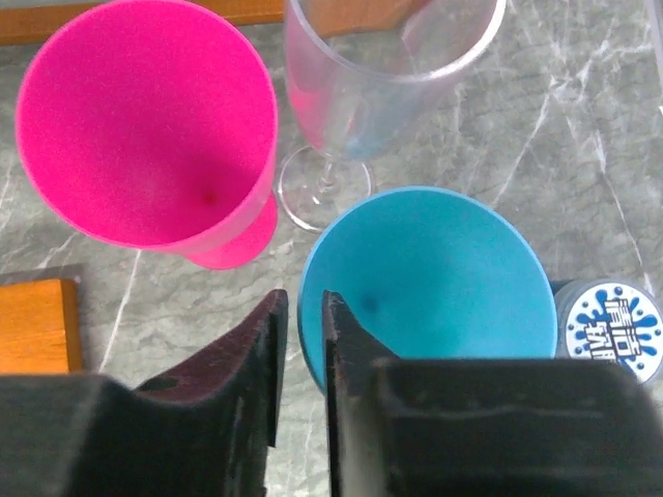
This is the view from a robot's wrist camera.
Q: how much further does the gripper need to advance to be level with the round blue-and-white lid
A: 4.3 cm
Q: Distance between end-effector fingertips and the blue bowl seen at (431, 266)?
A: 5.2 cm
Q: Operator question: is the round blue-and-white lid to the gripper's left in this view?
A: no
